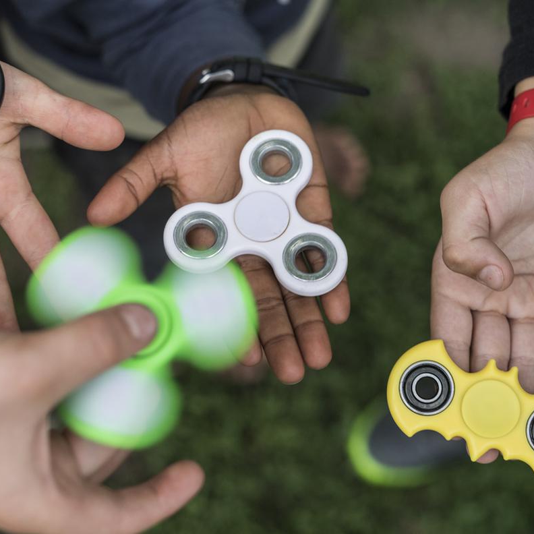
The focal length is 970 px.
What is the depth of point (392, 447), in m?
0.612
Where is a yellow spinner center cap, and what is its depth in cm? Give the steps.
Pixel: (490, 408)
Edges: (466, 392), (515, 426)
Apparent span = √((515 − 466)² + (426 − 392)²) = 60 px
True span ≈ 2.6 cm
Depth = focal length × true span / apparent span = 970 × 2.6 / 60 = 42.0 cm
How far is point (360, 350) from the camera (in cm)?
66.9
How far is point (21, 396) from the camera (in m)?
0.362
